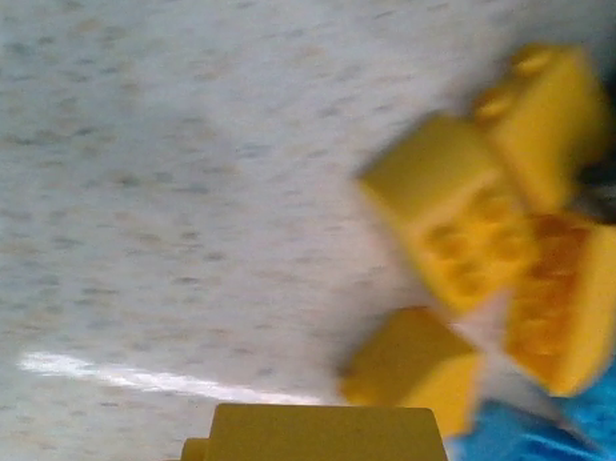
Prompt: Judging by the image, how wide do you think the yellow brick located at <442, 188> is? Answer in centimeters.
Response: 3.5 cm

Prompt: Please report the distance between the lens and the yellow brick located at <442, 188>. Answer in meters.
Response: 0.142 m

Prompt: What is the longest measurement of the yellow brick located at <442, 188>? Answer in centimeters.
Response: 5.5 cm

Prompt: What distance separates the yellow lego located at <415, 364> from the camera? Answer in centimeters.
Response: 15.8 cm

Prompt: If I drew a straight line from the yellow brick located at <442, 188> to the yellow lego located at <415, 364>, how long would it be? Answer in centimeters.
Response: 5.3 cm

